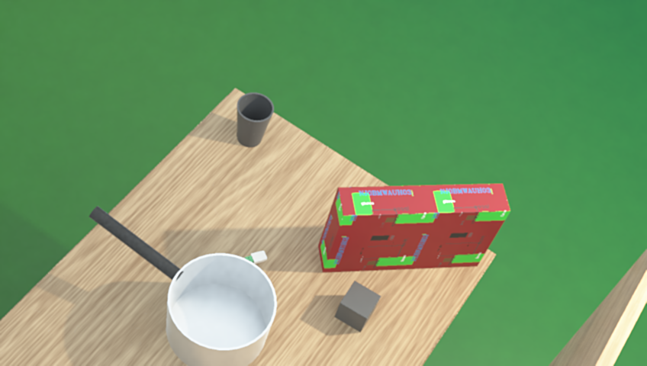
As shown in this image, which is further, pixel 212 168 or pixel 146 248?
pixel 212 168

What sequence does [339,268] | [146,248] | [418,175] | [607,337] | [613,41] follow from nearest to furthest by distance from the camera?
[607,337] → [146,248] → [339,268] → [418,175] → [613,41]

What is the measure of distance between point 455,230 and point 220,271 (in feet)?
1.304

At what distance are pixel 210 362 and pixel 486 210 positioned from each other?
50.9cm

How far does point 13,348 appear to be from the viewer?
1615 mm

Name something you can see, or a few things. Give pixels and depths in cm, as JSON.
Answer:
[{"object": "cube", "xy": [357, 306], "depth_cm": 171.1}, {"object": "pot", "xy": [209, 303], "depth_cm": 171.8}]

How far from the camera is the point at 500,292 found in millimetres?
2567

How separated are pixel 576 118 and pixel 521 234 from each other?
463 mm

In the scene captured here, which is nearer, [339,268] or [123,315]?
[123,315]

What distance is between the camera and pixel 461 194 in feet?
5.622

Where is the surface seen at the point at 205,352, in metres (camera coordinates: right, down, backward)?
(-0.180, 0.260, -1.589)

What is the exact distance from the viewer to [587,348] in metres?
1.619

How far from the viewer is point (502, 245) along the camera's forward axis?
2650 millimetres

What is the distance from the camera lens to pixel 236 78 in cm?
280.4

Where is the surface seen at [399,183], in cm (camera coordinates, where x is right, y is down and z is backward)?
(19.8, 0.1, -270.2)

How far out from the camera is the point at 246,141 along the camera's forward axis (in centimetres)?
190.2

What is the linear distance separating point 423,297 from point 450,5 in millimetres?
1517

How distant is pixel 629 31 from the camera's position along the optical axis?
3195 millimetres
